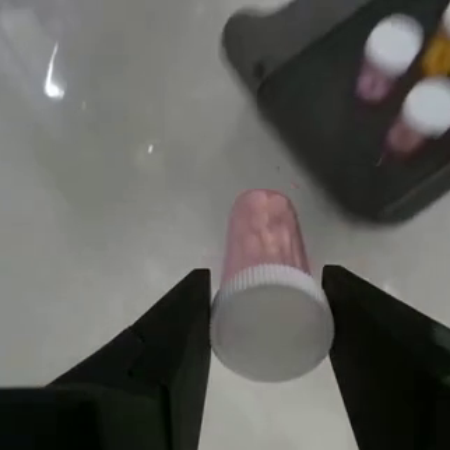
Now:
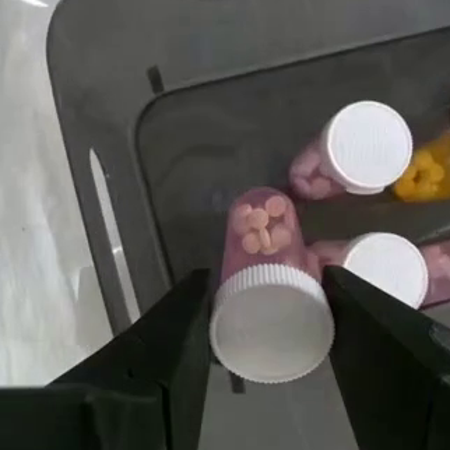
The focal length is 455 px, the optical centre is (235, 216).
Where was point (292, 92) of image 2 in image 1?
[350, 46]
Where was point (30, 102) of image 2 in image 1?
[202, 116]
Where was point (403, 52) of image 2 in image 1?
out of view
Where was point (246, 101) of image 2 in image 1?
[324, 62]
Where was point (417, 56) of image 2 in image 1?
out of view
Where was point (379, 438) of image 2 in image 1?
on the gripper
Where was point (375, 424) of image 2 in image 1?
on the gripper
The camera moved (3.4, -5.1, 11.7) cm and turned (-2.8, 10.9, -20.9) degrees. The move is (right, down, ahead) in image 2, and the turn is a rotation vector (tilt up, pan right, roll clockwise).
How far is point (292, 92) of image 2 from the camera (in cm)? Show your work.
In image 1: (350, 46)
Lens distortion: small
Corrected for the turn = (350, 46) rotated by (2.8, -10.9, 20.9) degrees = (319, 64)
Disparity in y = 64 - 92 = -28 px
Pixels from centre = 64 - 216 = -152 px
Depth = (focal length * move down - pixels from centre * move ahead) / disparity = (455 * (-5.1) - (-152) * 11.7) / (-28) = (-2320.5 - (-1778.4)) / (-28) = -542.1 / (-28) = 19.4 cm
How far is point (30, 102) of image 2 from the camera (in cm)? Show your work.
In image 1: (202, 116)
Lens distortion: small
Corrected for the turn = (202, 116) rotated by (2.8, -10.9, 20.9) degrees = (158, 69)
Disparity in x = 158 - 30 = 128 px
Pixels from centre = 158 - 235 = -77 px
Depth = (focal length * move right - pixels from centre * move ahead) / disparity = (455 * 3.4 - (-77) * 11.7) / 128 = (1547 - (-900.9)) / 128 = 2447.9 / 128 = 19.1 cm
